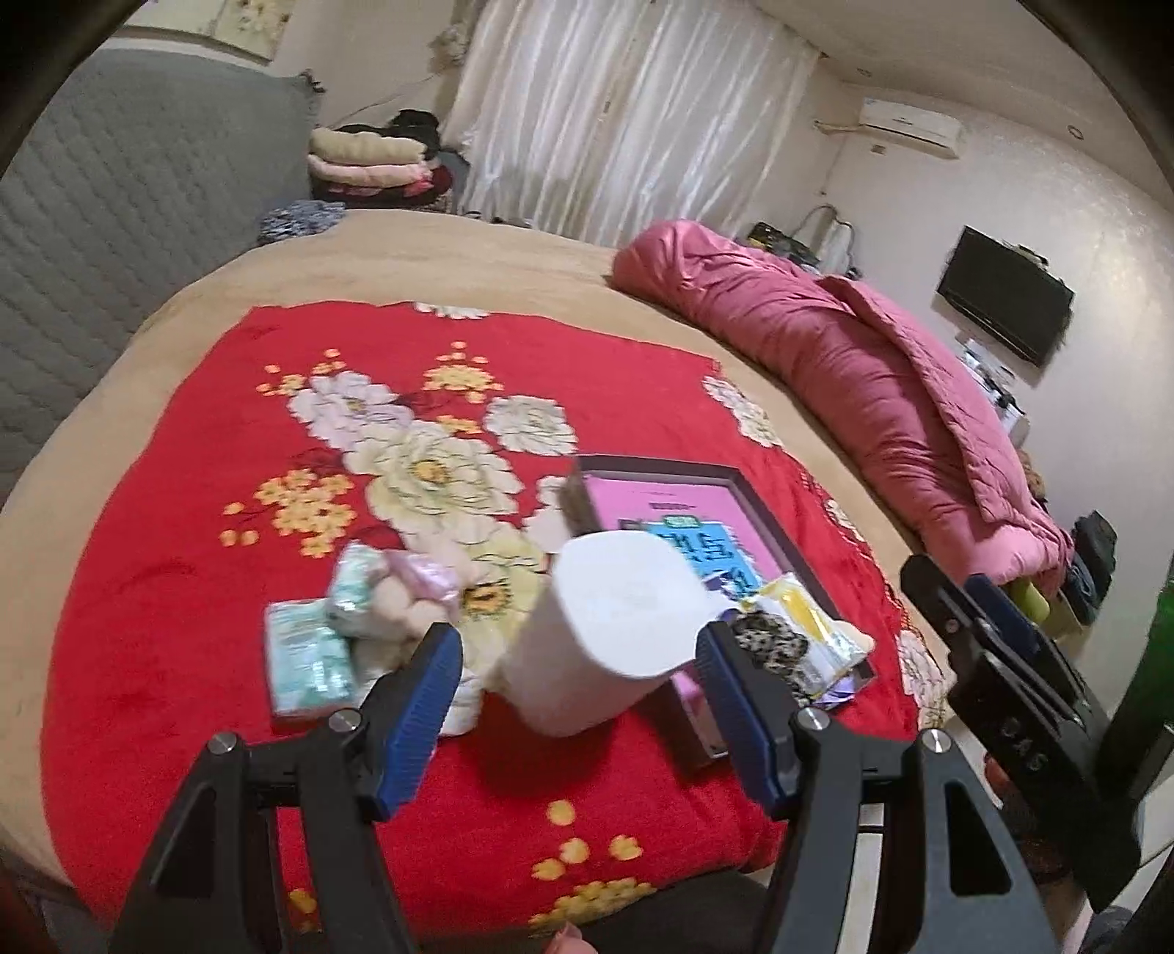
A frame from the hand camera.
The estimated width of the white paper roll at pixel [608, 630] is 8 cm.
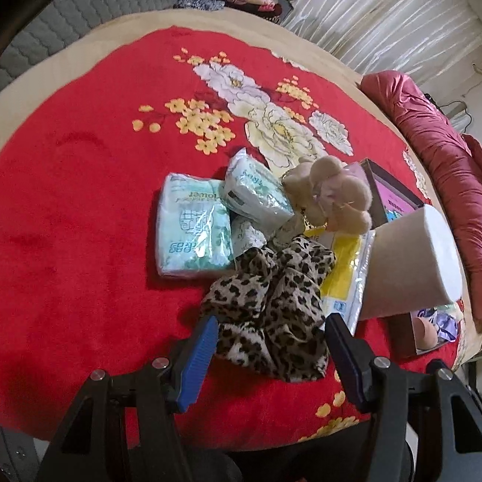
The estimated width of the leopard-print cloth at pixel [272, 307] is 7 cm.
